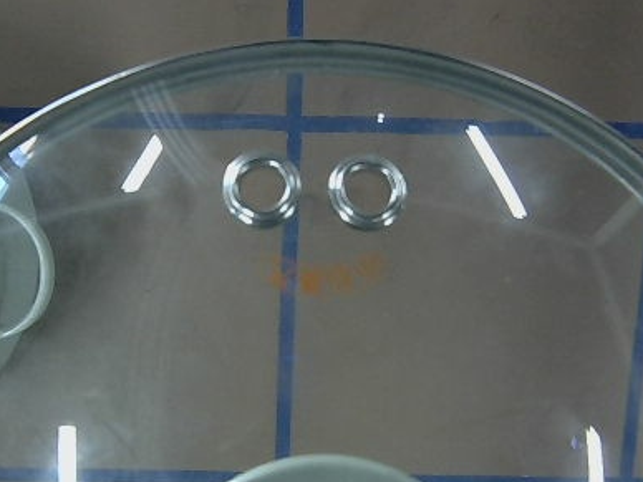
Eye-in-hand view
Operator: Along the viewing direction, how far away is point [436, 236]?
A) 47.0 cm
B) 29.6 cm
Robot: A)
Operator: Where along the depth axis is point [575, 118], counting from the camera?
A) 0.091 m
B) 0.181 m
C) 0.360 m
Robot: B)
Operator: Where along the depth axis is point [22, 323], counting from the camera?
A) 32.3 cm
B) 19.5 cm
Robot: A)
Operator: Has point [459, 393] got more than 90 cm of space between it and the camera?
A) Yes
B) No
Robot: B)
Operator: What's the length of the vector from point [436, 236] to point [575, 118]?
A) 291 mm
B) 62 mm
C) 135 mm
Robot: A)
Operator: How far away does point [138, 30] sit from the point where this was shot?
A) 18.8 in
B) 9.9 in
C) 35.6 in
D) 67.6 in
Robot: A)
